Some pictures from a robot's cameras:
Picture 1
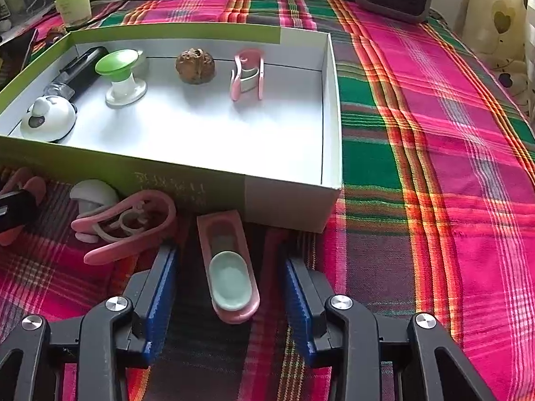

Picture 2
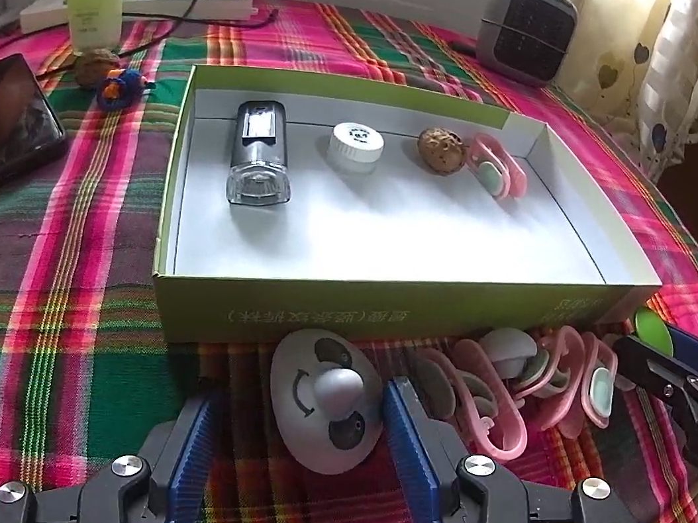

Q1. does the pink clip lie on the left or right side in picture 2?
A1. right

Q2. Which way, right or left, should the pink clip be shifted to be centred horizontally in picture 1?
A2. right

